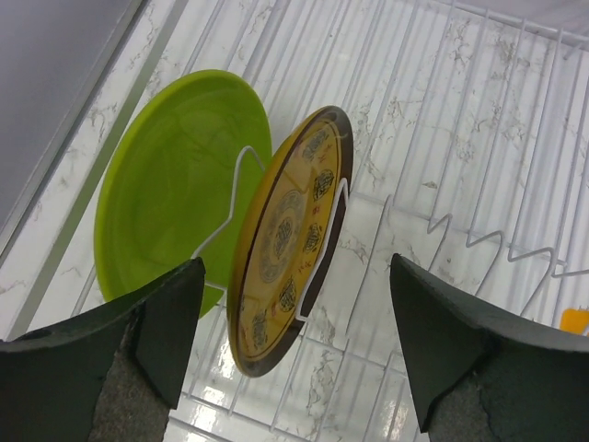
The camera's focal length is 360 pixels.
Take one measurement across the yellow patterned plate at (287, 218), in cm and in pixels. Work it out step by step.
Physical size: about 12.8 cm
Edge pixels: (241, 370), (327, 107)
Size in pixels = sqrt((327 - 241)^2 + (370 - 107)^2) = 277 px
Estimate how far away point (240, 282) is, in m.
0.14
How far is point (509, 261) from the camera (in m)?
0.28
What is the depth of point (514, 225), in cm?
28.6
